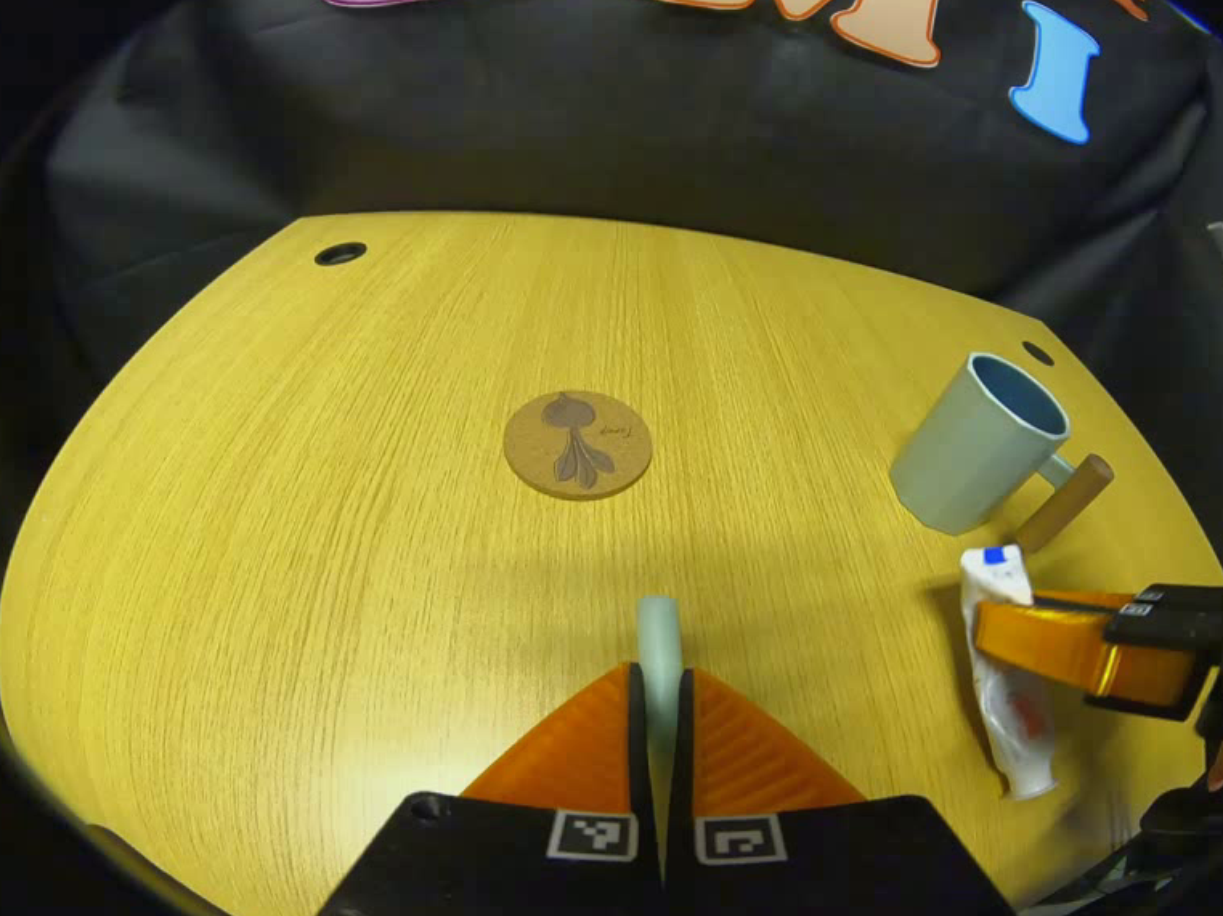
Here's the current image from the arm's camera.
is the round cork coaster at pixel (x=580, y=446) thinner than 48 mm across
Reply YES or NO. NO
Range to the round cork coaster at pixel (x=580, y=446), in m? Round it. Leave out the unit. 0.27
